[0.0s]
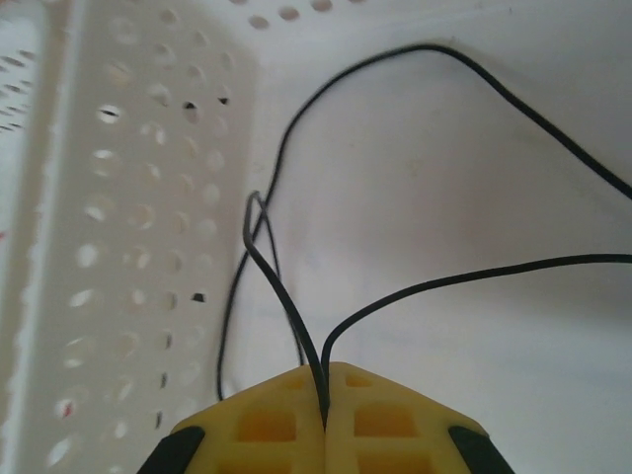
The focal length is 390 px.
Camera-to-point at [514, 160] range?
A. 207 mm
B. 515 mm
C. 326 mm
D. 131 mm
D.
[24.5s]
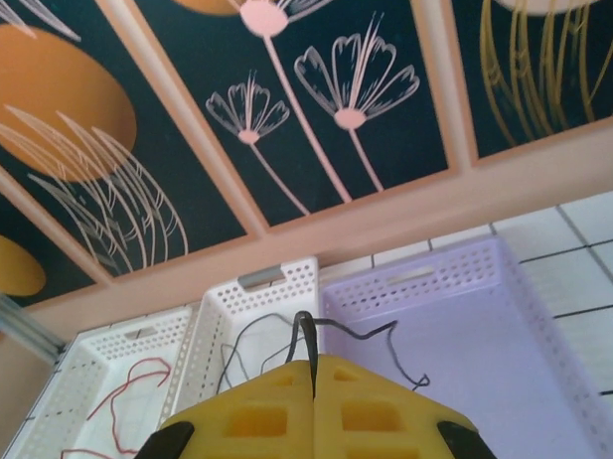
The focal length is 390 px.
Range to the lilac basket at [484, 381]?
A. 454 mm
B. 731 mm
A.
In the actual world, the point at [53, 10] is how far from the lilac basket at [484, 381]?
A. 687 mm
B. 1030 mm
A.
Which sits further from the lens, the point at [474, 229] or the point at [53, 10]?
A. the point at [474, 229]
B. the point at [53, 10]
A.
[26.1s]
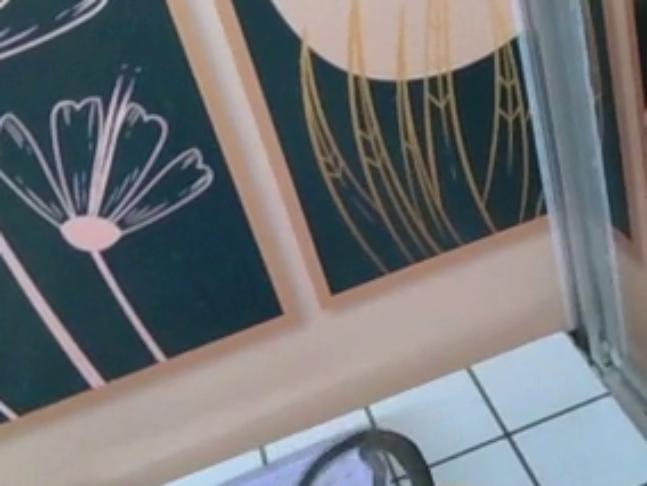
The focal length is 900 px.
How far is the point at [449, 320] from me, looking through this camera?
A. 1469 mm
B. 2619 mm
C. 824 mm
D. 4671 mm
C.
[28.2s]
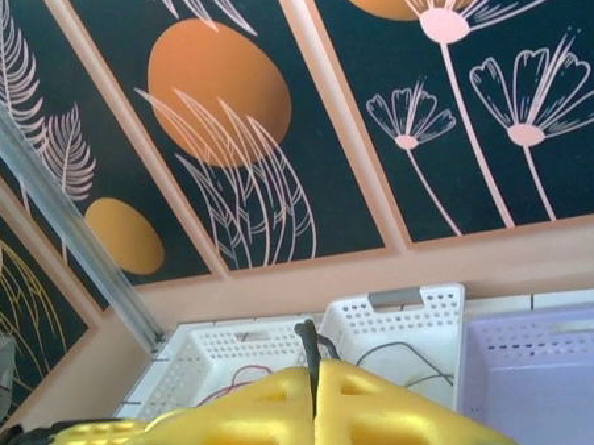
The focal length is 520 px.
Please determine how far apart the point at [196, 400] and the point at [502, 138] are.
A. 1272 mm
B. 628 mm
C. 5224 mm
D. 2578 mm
B.
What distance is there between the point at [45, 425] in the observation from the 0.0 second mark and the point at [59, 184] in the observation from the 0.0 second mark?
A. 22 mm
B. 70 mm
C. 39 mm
B.
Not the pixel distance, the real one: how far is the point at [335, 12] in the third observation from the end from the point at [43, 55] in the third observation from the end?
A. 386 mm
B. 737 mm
A.
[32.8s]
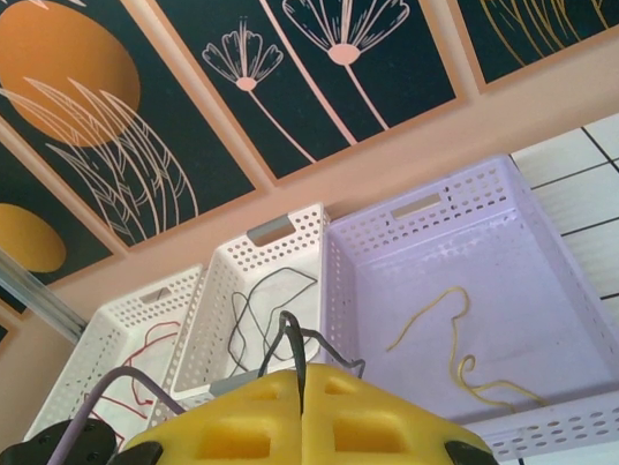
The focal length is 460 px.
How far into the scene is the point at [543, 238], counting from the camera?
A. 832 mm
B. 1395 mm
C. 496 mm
C.
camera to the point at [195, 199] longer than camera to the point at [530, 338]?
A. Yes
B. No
A.
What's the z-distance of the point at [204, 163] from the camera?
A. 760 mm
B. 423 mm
A.
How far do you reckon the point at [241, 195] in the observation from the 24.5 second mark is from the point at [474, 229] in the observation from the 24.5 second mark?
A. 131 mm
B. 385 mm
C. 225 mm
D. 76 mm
B.
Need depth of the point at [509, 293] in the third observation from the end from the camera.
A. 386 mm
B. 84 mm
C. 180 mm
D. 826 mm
D.
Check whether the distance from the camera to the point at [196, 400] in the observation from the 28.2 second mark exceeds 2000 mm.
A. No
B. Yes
A.
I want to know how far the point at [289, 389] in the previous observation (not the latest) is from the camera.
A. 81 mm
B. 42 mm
A.
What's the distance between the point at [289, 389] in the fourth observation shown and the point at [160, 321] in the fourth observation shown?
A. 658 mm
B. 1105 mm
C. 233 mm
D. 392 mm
B.
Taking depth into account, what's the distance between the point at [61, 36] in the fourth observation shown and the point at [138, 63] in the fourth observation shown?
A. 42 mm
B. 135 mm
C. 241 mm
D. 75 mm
B.
